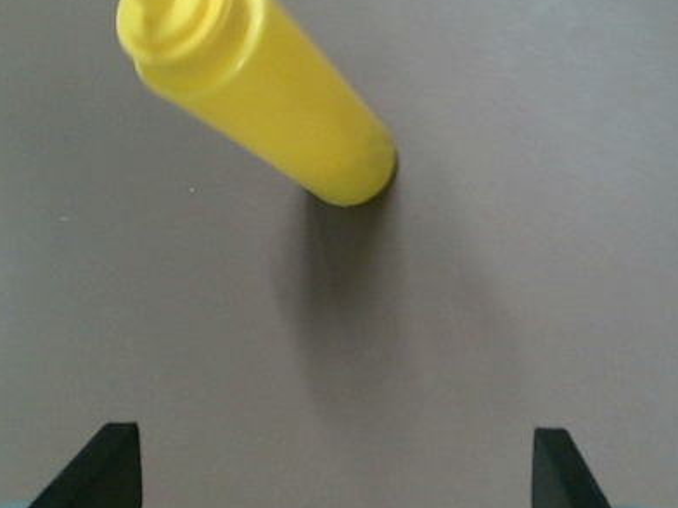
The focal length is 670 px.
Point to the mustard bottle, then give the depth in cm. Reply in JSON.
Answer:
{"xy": [253, 73], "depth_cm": 20.4}

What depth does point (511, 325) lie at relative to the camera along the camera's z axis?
0.286 metres

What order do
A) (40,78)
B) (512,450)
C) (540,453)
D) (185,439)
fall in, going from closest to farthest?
(540,453) < (512,450) < (185,439) < (40,78)

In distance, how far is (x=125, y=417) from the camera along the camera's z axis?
0.349 metres

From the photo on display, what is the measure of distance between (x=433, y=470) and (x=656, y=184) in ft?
0.504

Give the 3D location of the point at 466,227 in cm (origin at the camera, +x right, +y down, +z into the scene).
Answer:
(5.8, -1.2, 30.2)

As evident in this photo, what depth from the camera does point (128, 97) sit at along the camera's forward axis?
0.391 metres

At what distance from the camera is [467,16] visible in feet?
1.053

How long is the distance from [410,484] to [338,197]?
129 mm

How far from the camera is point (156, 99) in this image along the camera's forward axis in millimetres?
383

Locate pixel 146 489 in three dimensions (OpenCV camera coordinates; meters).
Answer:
(-0.092, 0.112, 0.337)

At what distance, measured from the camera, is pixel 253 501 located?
31.4 centimetres

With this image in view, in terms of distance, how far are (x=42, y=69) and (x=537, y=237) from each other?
32.2 centimetres

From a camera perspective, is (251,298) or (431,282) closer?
(431,282)

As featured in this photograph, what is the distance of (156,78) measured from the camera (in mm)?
201

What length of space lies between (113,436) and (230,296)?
0.637ft

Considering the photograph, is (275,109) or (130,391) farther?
(130,391)

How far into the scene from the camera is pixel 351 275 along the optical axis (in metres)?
0.318
